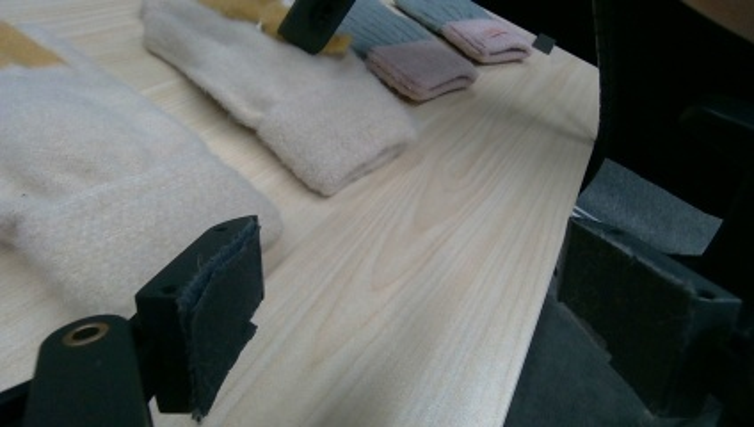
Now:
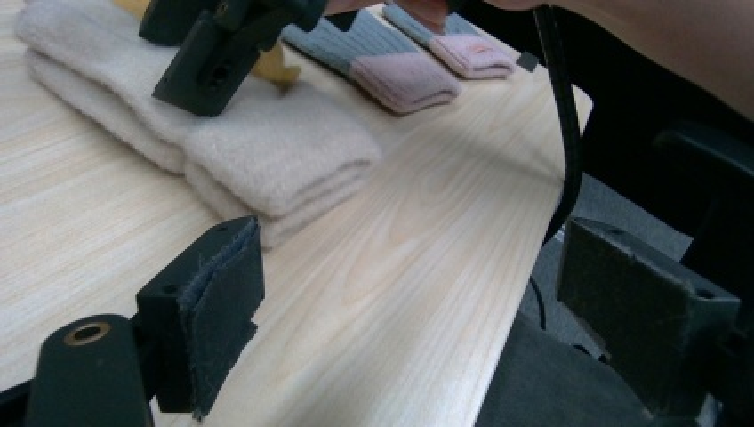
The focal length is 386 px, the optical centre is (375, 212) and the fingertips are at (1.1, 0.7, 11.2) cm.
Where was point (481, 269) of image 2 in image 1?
[508, 252]
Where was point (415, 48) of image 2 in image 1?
[429, 36]
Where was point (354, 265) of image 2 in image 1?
[382, 252]
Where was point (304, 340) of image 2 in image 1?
[337, 326]
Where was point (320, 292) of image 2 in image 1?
[349, 279]
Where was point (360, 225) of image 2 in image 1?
[385, 212]
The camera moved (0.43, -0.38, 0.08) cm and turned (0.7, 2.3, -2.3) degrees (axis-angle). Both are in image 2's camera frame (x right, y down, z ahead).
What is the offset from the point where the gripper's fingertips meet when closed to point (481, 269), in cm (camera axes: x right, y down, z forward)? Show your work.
Same point in image 1: (508, 252)
Lens distortion: small
Without the rotation = (508, 252) rotated by (-0.7, -2.3, 2.3) degrees = (489, 261)
Shift in x = 489 - 481 = 8 px, too small to triangulate
Estimated depth ~ 19.8 cm
Right of the camera = (x - centre x) * depth / focal length = (481 - 375) * 19.8 / 386 = 5.4 cm
Down from the camera = (y - centre y) * depth / focal length = (269 - 212) * 19.8 / 386 = 2.9 cm
Offset = (right, down, depth) - fingertips = (5.4, 2.9, 19.8) - (1.1, 0.7, 11.2) = (4.3, 2.2, 8.6) cm
Between the fingers? no
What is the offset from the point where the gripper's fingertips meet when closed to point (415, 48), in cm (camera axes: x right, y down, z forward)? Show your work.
Same point in image 1: (429, 36)
Lens distortion: small
Without the rotation = (429, 36) rotated by (-0.7, -2.3, 2.3) degrees = (420, 45)
Shift in x = 420 - 415 = 5 px, too small to triangulate
Estimated depth ~ 31.5 cm
Right of the camera = (x - centre x) * depth / focal length = (415 - 375) * 31.5 / 386 = 3.3 cm
Down from the camera = (y - centre y) * depth / focal length = (48 - 212) * 31.5 / 386 = -13.4 cm
Offset = (right, down, depth) - fingertips = (3.3, -13.4, 31.5) - (1.1, 0.7, 11.2) = (2.2, -14.1, 20.3) cm
Between the fingers? no
